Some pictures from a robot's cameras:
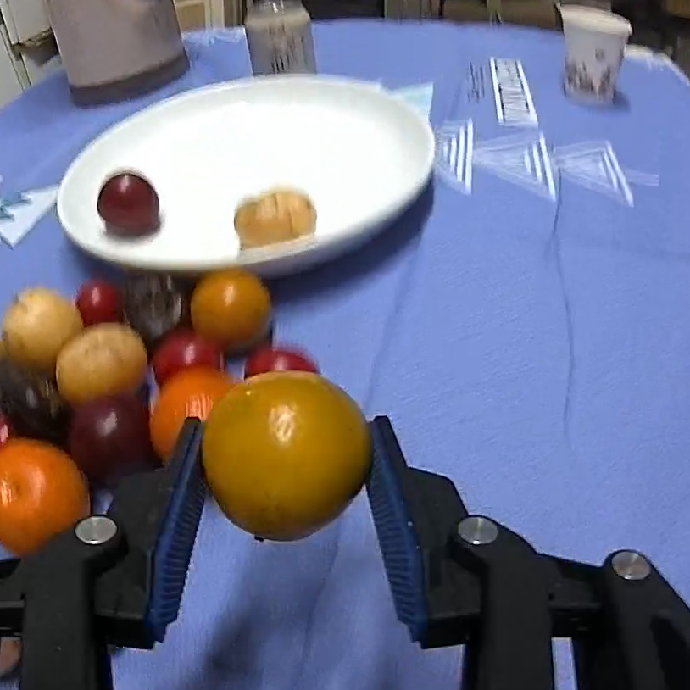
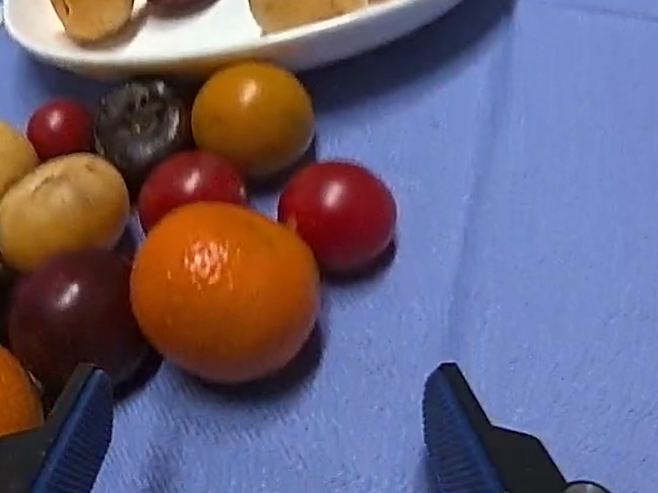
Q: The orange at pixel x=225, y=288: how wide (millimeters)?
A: Close to 45 mm.
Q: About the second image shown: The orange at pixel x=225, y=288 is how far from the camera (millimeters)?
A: Close to 135 mm.
